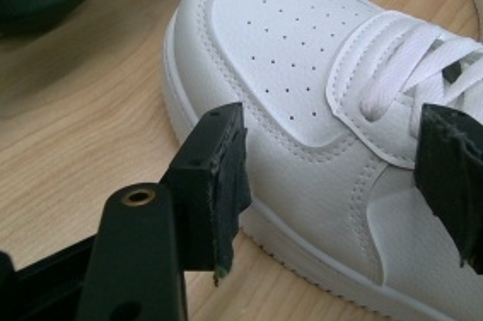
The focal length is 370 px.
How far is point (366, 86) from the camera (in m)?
0.116
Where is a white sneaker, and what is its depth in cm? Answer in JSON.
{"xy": [280, 45], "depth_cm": 12.9}
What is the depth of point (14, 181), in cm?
14.2
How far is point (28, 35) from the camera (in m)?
0.172
